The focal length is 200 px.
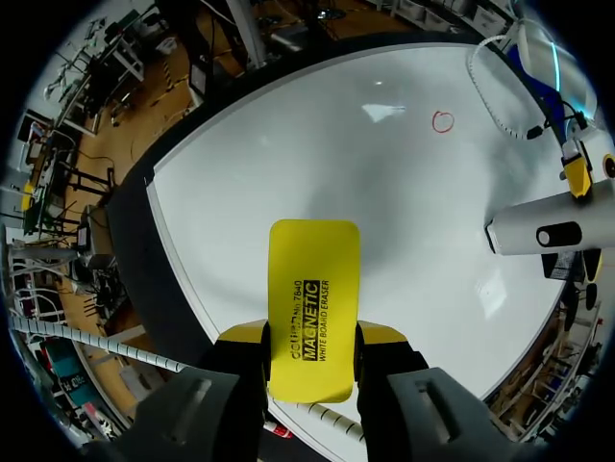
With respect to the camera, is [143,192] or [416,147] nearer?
[416,147]

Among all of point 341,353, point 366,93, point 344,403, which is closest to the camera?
point 341,353

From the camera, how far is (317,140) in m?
0.198

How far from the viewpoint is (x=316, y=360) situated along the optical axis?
0.085 m

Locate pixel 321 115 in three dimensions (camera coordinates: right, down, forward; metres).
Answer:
(0.010, -0.136, 0.200)

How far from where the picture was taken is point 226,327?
19.2cm

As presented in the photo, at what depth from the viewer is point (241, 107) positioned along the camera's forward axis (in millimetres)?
208

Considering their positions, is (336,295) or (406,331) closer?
(336,295)

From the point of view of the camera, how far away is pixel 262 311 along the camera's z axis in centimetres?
19.1

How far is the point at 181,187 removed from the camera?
206 mm

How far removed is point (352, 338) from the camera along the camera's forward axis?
8.7 centimetres

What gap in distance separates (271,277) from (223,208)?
140mm

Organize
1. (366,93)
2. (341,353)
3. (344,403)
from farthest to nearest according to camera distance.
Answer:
1. (366,93)
2. (344,403)
3. (341,353)

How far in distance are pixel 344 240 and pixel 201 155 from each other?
213mm

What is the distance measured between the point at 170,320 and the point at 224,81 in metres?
0.987

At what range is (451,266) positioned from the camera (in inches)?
7.14

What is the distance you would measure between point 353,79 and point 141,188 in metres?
0.333

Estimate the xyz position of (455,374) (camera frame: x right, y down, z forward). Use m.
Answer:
(0.189, 0.185, 0.170)

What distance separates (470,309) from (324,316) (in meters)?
0.209

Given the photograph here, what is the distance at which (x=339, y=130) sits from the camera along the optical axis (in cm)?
19.7

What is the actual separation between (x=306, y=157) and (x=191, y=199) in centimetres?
13.9

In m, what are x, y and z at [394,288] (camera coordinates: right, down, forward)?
(0.081, 0.052, 0.184)

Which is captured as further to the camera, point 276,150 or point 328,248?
point 276,150
